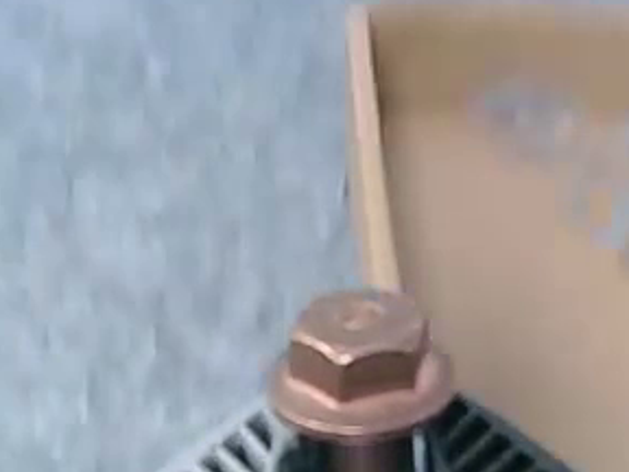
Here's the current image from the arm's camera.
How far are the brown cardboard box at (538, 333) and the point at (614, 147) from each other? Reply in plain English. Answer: It comes to 68 millimetres.
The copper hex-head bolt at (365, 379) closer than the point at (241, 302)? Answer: Yep
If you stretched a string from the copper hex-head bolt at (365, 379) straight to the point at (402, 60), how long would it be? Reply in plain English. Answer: The distance is about 188 millimetres.
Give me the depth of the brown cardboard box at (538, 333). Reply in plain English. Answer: Maybe 268 millimetres.
